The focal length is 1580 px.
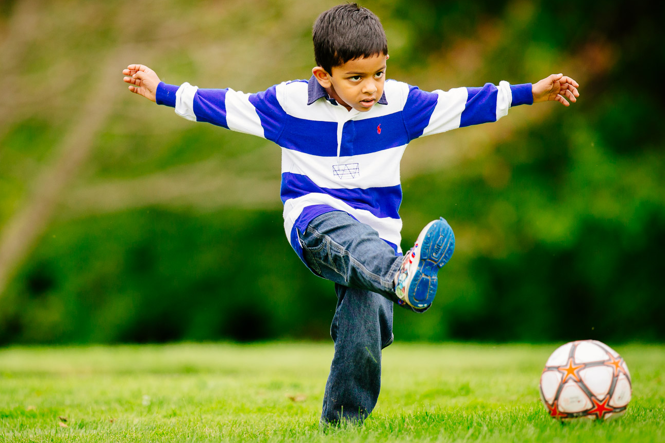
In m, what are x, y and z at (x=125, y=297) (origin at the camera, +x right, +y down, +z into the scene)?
(-4.40, 1.62, 33.42)

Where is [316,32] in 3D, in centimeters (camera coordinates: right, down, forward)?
(-8, -91, 760)

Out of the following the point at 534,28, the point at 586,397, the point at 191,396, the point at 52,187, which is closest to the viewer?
the point at 586,397

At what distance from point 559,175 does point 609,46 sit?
2.68m

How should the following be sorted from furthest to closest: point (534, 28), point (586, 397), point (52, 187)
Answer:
point (534, 28) → point (52, 187) → point (586, 397)

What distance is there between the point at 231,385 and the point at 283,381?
22.9 inches

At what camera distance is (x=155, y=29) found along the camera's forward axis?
81.9ft

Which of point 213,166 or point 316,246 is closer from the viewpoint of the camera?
point 316,246

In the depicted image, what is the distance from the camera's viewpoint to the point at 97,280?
33.7 m

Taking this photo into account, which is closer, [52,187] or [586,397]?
[586,397]

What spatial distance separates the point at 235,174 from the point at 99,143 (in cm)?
321

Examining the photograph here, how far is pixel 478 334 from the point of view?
112ft

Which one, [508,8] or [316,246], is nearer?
[316,246]

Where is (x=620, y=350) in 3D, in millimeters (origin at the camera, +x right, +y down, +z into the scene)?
(3369, 1511, 18506)

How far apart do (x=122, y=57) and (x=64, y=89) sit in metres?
1.06

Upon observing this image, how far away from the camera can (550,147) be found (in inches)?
1212

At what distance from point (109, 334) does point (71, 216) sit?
237 inches

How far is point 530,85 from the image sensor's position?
26.8 feet

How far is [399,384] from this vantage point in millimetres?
11386

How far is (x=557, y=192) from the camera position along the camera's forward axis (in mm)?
29913

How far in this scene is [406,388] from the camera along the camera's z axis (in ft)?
35.7

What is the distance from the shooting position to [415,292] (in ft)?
20.8

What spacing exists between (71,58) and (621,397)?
18594mm
